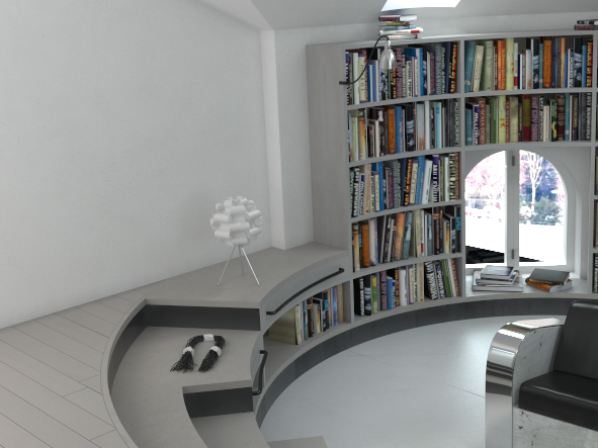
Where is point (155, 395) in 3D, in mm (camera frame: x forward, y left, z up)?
(4388, 697, -832)

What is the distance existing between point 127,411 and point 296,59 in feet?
8.87

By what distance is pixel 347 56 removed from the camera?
5761 mm

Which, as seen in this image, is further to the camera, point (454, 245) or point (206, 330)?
point (454, 245)

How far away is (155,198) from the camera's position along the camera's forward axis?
17.9ft

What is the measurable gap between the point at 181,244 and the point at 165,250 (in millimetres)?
126

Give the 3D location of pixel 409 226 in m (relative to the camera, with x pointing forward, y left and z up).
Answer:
(6.35, -0.78, -0.01)

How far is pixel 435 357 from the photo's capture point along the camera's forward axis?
19.6ft

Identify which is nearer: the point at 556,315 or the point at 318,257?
the point at 318,257

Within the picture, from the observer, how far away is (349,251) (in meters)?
6.05

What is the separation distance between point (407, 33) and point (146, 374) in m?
2.91

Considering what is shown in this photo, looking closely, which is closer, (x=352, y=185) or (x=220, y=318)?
(x=220, y=318)

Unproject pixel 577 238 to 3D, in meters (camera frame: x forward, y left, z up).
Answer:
(6.89, -2.12, -0.11)

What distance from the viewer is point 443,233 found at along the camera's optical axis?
21.3 ft

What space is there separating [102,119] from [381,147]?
6.44ft

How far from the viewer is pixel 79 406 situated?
154 inches

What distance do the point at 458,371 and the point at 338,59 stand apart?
2137mm

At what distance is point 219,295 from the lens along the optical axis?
5.25 meters

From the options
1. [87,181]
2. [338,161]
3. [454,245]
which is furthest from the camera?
[454,245]

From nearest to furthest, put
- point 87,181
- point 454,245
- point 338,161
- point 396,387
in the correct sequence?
point 87,181 → point 396,387 → point 338,161 → point 454,245

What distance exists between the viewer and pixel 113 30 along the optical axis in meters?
5.07

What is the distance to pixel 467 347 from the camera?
6.12m

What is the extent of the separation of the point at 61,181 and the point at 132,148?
494 mm
